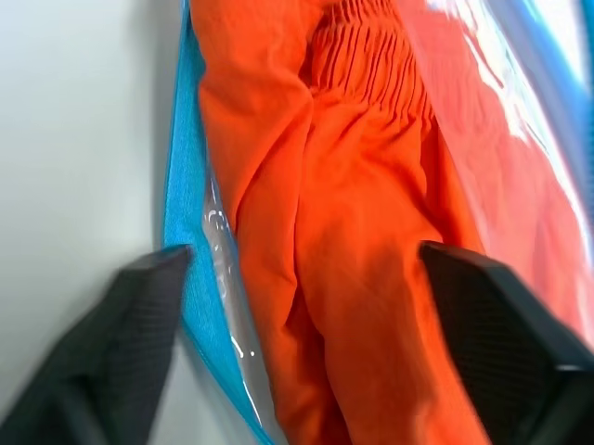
Now determine: the surface at (363, 294) or the surface at (21, 398), which is farther from the camera?
[A] the surface at (21, 398)
[B] the surface at (363, 294)
[B]
How far is the surface at (402, 212) from me, looking through this camera?
[A] 62 mm
[B] 124 mm
[B]
i need the depth for the surface at (288, 355)
[A] 146 mm
[B] 220 mm
[C] 96 mm
[C]
How long would a straight line from the surface at (341, 196) to the surface at (363, 294) be?
[A] 61 mm
[B] 31 mm
[C] 118 mm
[B]
